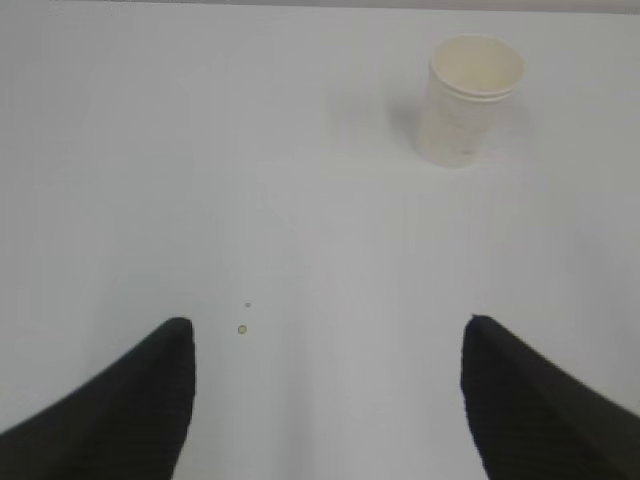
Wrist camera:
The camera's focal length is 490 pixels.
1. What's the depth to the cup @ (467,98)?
357 mm
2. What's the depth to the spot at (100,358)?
309 mm
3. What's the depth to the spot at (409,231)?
381 mm
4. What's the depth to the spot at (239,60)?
494 mm
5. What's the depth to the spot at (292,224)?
378 mm
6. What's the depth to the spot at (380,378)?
311 mm
